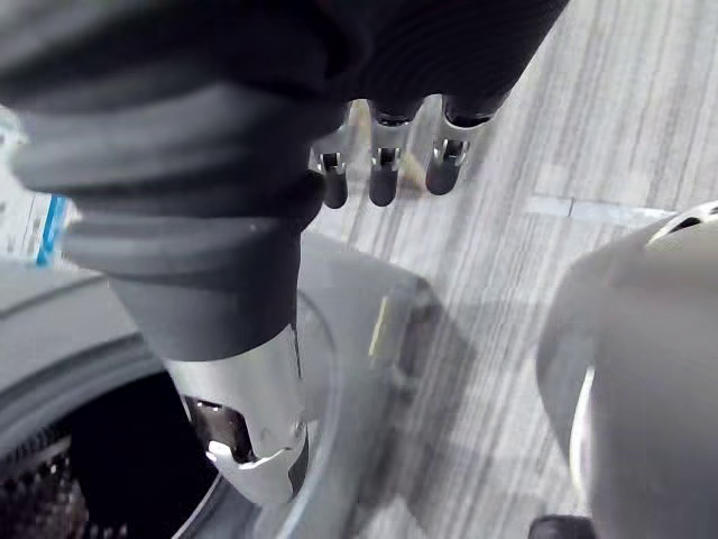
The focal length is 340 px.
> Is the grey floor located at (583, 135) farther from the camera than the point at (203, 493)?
yes
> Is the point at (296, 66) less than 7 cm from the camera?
yes
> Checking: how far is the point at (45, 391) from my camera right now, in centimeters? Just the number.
17.8
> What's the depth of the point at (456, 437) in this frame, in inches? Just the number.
22.0
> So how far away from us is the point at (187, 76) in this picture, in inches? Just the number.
1.6
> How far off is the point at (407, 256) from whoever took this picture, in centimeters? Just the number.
63.7
